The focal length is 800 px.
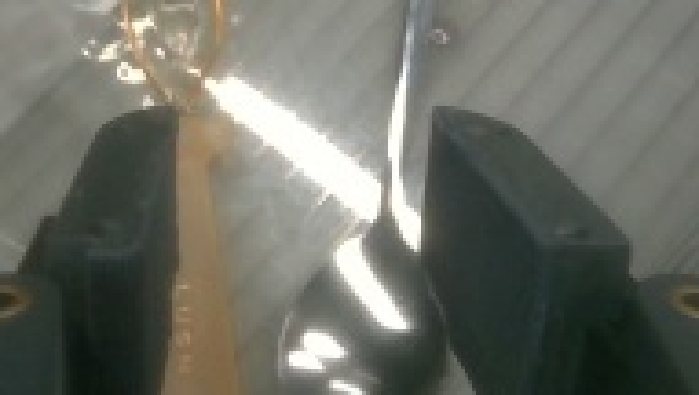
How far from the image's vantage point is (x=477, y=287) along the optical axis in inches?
3.62

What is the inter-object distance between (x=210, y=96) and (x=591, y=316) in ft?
0.482

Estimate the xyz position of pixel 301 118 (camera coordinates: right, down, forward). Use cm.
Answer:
(-1.3, -2.1, 20.7)

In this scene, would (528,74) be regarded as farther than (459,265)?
Yes

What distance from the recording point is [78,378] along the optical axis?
71 mm

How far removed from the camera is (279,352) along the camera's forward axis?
17.6cm

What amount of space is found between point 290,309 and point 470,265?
0.104 m

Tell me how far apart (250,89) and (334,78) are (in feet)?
0.073

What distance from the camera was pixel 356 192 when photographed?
20.1 cm

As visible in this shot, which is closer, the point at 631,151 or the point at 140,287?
the point at 140,287

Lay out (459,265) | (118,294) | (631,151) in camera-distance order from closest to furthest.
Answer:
1. (118,294)
2. (459,265)
3. (631,151)

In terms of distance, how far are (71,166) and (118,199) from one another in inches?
5.29

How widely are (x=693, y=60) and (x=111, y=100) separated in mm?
150

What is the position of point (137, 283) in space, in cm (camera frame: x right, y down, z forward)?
(-2.0, 0.8, 7.3)

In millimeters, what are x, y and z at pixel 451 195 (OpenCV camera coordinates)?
(12, 0, 99)

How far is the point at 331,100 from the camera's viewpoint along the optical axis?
208 mm

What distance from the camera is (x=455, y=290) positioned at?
0.324 feet

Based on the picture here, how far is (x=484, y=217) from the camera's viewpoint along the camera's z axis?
0.089 metres

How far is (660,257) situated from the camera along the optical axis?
0.639 ft

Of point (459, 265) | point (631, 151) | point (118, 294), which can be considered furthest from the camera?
point (631, 151)

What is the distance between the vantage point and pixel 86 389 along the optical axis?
73 mm

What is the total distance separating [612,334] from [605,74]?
0.470ft
